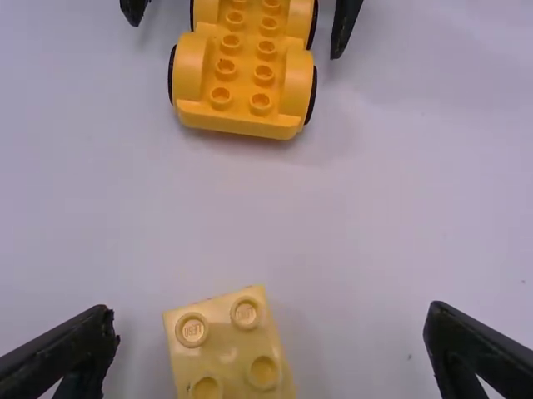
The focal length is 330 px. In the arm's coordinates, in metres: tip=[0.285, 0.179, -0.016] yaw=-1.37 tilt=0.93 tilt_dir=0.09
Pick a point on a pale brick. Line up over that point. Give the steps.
Pale brick: pixel (225, 336)
Going straight down, the gripper lands at: (267, 324)
Error right in the picture ~ -0.013 m
Error up in the picture ~ -0.003 m
Picture right, in the arm's axes = (cos(yaw), sin(yaw)) = (cos(-1.37), sin(-1.37)) = (0.199, -0.980)
Picture up, in the arm's axes = (-sin(yaw), cos(yaw)) = (0.980, 0.199)
Move = error right * picture right + error up * picture up = -0.013 * (0.199, -0.980) + (-0.003) * (0.980, 0.199) = (-0.006, 0.012) m
Goal = tip + move = (0.285, 0.179) + (-0.006, 0.012) = (0.279, 0.191) m
Length of the move = sqrt((-0.006)**2 + 0.012**2) = 0.013 m
Lined up already (within 0.02 m)? 0.013 < 0.02, so yes
